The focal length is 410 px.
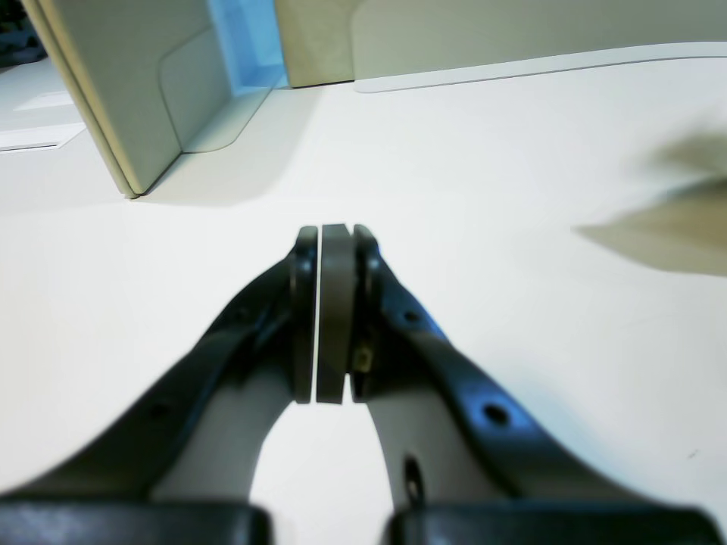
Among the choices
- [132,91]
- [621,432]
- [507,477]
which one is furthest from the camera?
[132,91]

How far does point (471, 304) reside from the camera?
255 millimetres

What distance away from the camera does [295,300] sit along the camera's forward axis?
0.311ft

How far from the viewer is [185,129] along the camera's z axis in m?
0.494

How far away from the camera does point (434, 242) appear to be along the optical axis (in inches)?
11.91

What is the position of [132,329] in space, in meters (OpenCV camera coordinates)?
(-0.158, 0.039, 0.270)

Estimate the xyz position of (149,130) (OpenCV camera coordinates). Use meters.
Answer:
(-0.230, -0.152, 0.427)

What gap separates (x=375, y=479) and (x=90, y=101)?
1.304 ft

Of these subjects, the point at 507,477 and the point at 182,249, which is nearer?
the point at 507,477

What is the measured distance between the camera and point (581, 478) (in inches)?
2.09

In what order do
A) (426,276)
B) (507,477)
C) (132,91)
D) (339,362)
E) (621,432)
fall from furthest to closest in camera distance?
(132,91) → (426,276) → (621,432) → (339,362) → (507,477)

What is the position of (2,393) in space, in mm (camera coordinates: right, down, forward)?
(-227, 76, 240)

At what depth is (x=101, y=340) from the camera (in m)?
0.265

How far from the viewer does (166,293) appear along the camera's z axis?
0.293 m

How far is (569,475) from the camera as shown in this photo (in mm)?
53

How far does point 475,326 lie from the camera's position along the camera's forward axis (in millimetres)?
242

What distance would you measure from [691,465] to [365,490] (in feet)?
0.449

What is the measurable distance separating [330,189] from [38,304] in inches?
9.97

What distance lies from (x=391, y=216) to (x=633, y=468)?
0.219m

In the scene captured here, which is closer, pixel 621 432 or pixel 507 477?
pixel 507 477

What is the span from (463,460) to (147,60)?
0.505 meters

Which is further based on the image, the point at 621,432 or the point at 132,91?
the point at 132,91

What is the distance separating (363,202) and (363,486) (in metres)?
0.230
